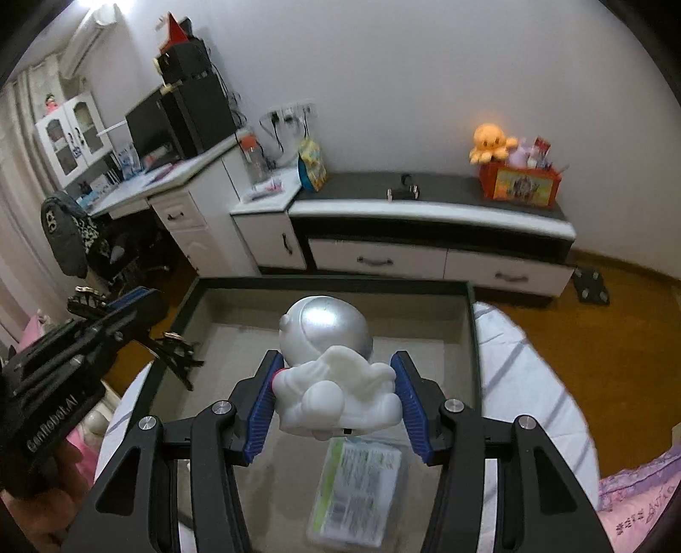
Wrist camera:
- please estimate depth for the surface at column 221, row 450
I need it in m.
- 0.054 meters.
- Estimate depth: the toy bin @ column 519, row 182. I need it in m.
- 0.763 meters.
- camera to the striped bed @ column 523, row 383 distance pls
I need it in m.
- 0.177 meters.
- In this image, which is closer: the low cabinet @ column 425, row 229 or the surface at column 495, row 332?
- The surface at column 495, row 332.
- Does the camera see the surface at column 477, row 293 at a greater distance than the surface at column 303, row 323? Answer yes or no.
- Yes.
